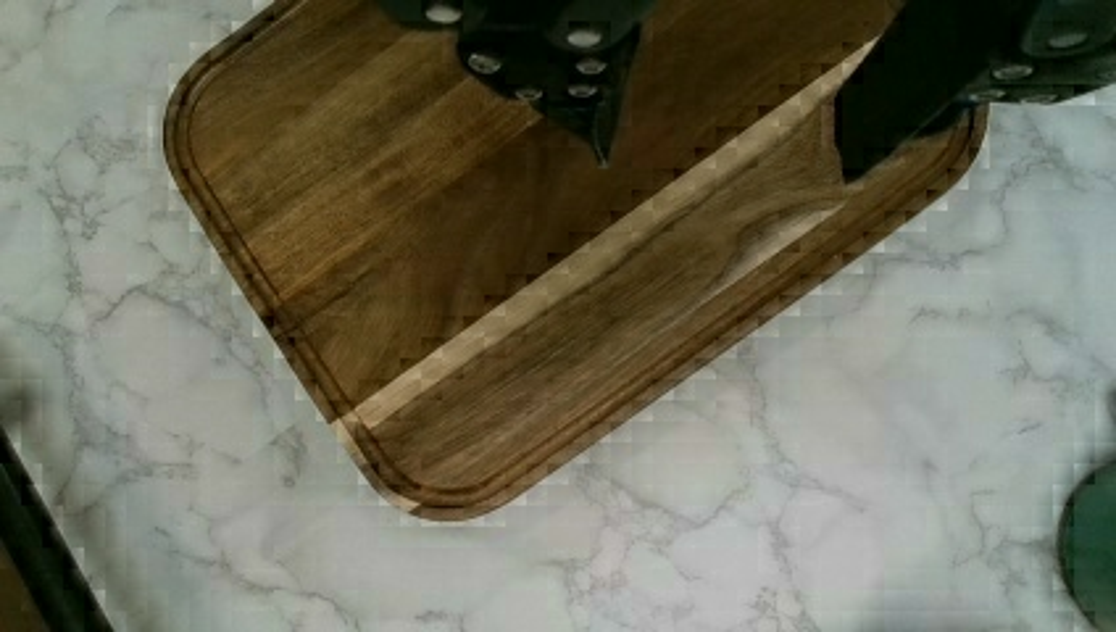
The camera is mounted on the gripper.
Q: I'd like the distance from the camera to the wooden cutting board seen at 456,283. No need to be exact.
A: 17 inches
